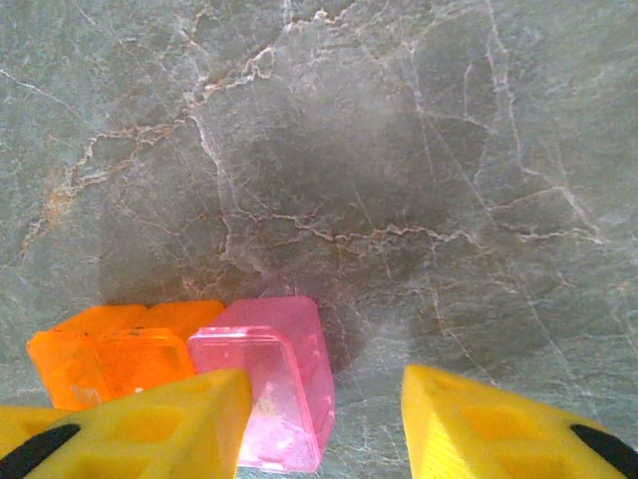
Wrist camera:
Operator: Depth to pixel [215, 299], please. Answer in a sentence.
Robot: It's roughly 11.6 cm from the lens.
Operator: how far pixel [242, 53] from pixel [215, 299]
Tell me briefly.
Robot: 6.8 cm
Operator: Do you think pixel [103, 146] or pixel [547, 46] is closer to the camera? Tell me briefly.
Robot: Pixel [547, 46], I think.
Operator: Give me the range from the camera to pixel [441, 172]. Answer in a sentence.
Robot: Its depth is about 8.5 cm.
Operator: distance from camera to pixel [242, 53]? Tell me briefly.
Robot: About 9.1 cm.
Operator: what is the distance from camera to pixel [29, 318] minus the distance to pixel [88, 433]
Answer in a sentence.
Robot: Pixel [29, 318] is 8.6 cm farther back.
